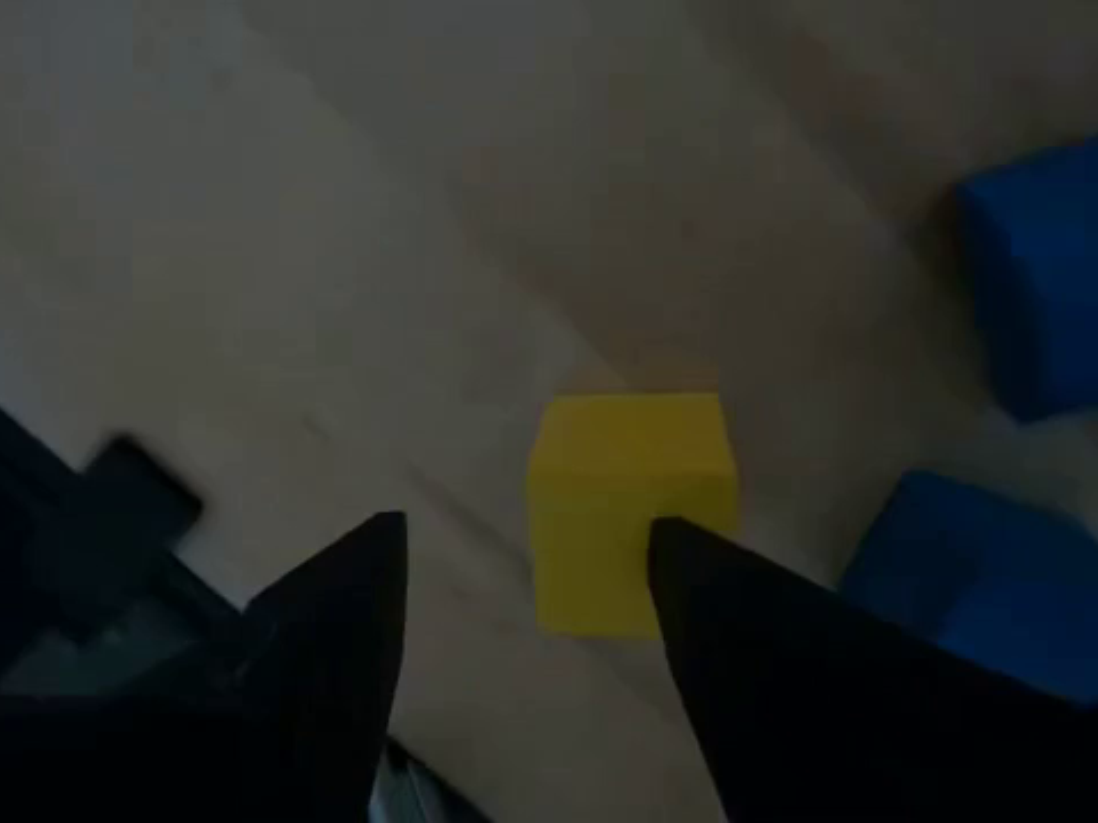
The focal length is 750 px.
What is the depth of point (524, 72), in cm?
11.1
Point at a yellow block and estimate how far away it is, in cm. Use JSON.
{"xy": [632, 465], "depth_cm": 10.5}
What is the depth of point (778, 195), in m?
0.11
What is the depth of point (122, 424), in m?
0.15
